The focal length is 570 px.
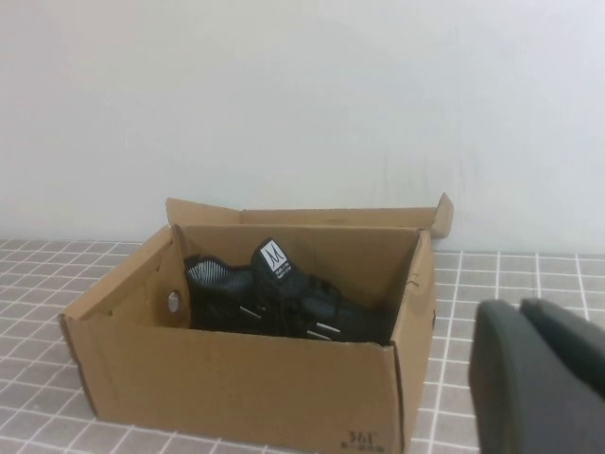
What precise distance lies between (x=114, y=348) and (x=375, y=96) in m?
0.463

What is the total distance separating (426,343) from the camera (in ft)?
1.915

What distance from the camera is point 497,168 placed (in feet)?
2.480

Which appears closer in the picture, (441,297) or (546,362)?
(546,362)

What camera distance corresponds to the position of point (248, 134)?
0.857m

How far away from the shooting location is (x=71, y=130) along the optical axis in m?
0.955

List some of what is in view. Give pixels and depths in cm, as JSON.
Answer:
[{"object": "plain white wall", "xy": [302, 96], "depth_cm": 79.9}, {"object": "shoe box", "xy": [235, 388], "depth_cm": 51.0}]

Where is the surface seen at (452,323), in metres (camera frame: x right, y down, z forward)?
(0.179, 0.103, 0.648)

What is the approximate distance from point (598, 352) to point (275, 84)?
753mm

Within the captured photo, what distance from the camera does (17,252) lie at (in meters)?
0.982

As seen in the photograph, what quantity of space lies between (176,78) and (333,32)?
0.251 m

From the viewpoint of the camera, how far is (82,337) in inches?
21.59

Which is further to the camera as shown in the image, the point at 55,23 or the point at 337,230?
the point at 55,23

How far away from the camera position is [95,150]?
37.71 inches

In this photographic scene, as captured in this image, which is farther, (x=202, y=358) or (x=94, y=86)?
(x=94, y=86)

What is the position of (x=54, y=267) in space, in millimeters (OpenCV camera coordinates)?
(-382, 54, 912)

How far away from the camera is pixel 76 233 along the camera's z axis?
1058mm

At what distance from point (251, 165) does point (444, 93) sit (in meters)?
0.306
